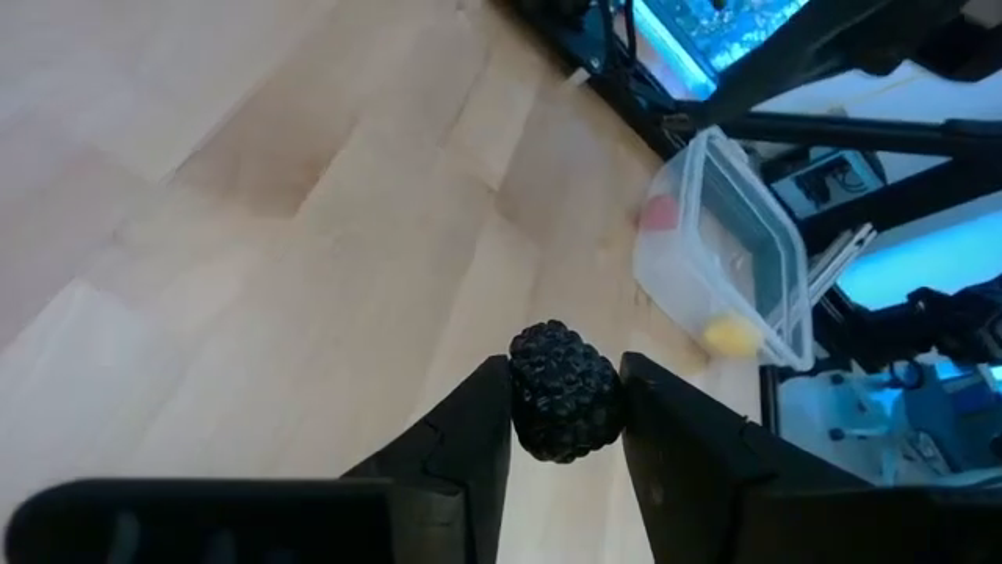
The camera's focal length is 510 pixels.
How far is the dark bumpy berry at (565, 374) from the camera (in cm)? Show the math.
Actual size: about 2.7 cm
Opposite edges: (563, 324), (571, 461)
Size in pixels = sqrt((571 - 563)^2 + (461 - 324)^2) = 137 px
Distance = focal length * actual size / size in pixels = 510 * 2.7 / 137 = 10.1 cm
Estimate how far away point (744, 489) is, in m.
0.057
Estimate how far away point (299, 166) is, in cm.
24.5
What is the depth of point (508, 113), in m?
0.368
